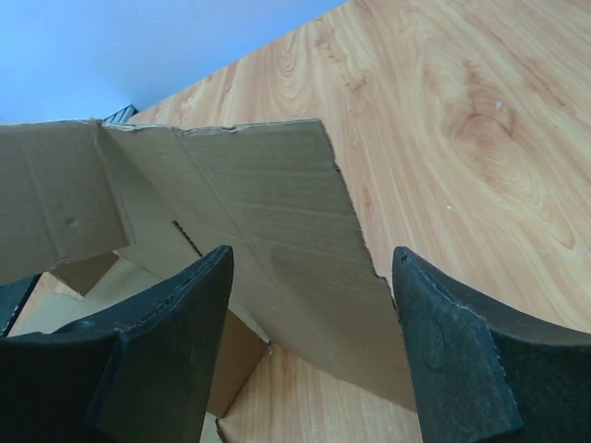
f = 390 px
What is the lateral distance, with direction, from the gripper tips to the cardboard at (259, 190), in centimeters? left: 1.1
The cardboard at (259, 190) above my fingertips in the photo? yes
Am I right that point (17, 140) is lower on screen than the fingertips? no
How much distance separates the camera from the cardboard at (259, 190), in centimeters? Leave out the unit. 12.4
